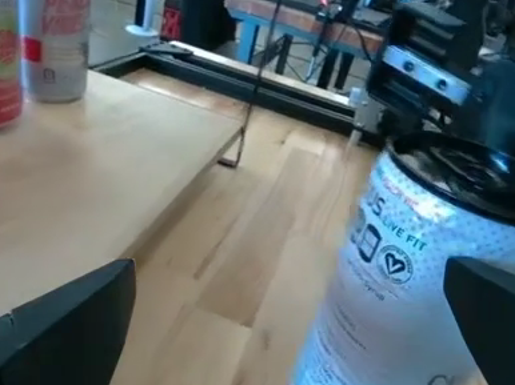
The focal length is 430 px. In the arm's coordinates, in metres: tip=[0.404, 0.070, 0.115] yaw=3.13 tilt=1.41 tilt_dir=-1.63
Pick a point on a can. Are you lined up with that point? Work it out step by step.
Can: pixel (456, 201)
Spot straight below the gripper: below the image
Error right in the image ≈ 0.035 m
Error up in the image ≈ 0.009 m
Image right, in the arm's axes = (cos(yaw), sin(yaw)) = (cos(3.13), sin(3.13)) = (-1.000, 0.012)
Image up, in the arm's axes = (-sin(yaw), cos(yaw)) = (-0.012, -1.000)
Move = error right × image right + error up × image up = 0.035 × (-1.000, 0.012) + 0.009 × (-0.012, -1.000) = (-0.035, -0.009) m
New position = tip + move = (0.404, 0.070) + (-0.035, -0.009) = (0.369, 0.061) m
Length of the move = √((-0.035)² + (-0.009)²) = 0.036 m
Lined up (within 0.02 m)? 0.036 ≥ 0.02, so no
